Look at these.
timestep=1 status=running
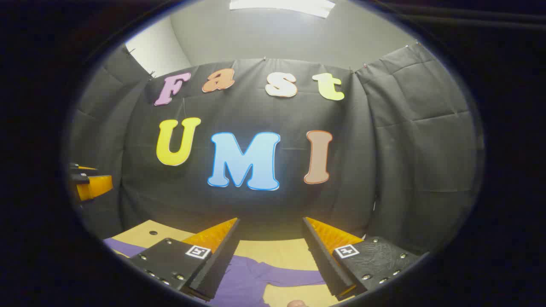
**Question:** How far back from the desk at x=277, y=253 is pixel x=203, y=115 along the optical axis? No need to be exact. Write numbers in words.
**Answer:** Two hundred twenty-four millimetres

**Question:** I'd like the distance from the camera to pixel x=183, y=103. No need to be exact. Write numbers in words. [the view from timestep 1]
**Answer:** Six hundred eighty-four millimetres

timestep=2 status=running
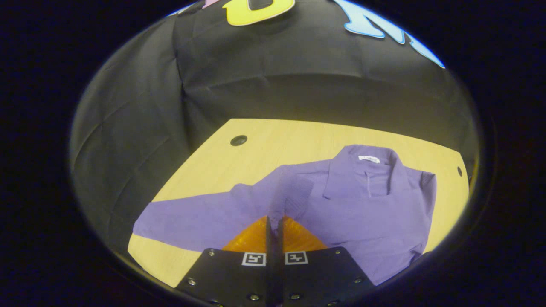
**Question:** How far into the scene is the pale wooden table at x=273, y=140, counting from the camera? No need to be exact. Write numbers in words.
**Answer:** Three hundred sixty-four millimetres

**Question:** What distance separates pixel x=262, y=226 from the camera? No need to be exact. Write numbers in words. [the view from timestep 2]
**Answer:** One hundred fourteen millimetres

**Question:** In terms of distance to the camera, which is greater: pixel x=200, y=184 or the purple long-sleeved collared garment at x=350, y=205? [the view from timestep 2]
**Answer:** Pixel x=200, y=184

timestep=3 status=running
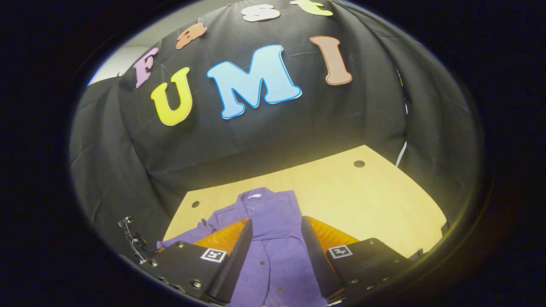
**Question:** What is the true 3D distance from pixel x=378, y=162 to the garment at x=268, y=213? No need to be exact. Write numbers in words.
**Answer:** Five hundred forty-one millimetres

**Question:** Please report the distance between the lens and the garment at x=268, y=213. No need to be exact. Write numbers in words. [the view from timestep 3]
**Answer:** Four hundred fifty millimetres

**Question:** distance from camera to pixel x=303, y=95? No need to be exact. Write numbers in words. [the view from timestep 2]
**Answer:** Three hundred sixty-two millimetres

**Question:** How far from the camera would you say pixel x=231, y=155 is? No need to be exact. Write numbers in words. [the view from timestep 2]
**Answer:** Three hundred thirty-seven millimetres

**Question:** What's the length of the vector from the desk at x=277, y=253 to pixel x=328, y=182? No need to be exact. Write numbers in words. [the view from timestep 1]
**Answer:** Five hundred ten millimetres

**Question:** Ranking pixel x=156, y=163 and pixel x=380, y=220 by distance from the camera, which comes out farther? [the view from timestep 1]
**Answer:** Pixel x=156, y=163

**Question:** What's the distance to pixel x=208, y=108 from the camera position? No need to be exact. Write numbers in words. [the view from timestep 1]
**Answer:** Seven hundred millimetres

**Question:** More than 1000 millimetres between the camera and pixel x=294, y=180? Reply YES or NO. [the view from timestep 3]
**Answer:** NO

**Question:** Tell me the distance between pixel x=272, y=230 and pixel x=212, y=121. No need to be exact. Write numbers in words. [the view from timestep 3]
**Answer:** Five hundred fifty-three millimetres

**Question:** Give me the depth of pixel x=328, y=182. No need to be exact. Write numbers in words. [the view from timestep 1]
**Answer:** Seven hundred sixteen millimetres

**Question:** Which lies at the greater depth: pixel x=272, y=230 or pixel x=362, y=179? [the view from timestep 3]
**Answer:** Pixel x=362, y=179

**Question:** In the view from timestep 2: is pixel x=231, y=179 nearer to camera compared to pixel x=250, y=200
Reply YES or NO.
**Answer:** NO

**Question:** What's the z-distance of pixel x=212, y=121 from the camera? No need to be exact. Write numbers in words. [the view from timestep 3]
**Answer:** Five hundred sixty-four millimetres

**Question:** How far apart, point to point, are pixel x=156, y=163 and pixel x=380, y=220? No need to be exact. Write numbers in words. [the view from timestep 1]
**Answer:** One thousand three hundred sixty-two millimetres

